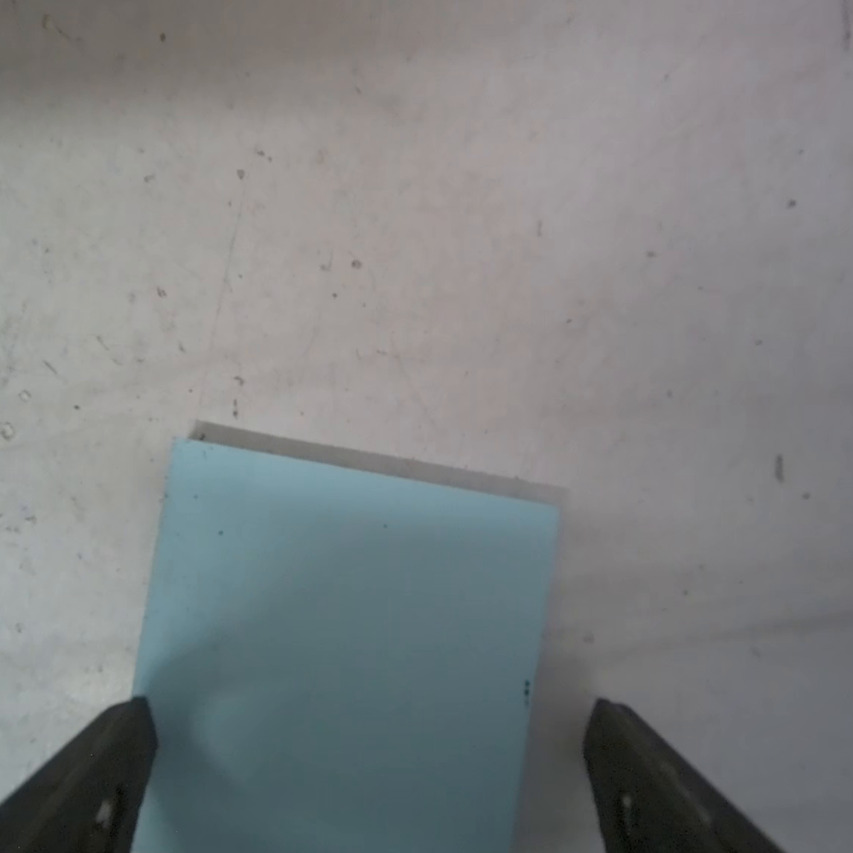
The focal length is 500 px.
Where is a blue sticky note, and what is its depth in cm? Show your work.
Pixel: (345, 612)
Edges: (139, 652), (528, 709)
Size in pixels = sqrt((528 - 139)**2 + (709 - 652)**2) = 393 px
Physical size ~ 7.8 cm
Distance from the camera = focal length * physical size / size in pixels = 500 * 7.8 / 393 = 9.9 cm
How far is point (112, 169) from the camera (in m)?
0.109
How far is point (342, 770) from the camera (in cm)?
9.7
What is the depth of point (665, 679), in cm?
9.5
